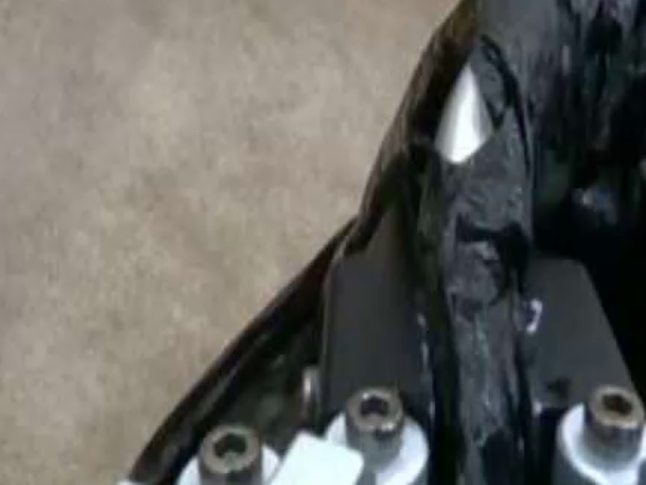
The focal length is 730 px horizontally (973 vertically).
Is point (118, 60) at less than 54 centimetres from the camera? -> No.
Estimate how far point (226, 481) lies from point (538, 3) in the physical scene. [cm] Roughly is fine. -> I get 9 centimetres.
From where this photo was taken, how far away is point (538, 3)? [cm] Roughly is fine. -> Depth: 13 centimetres.
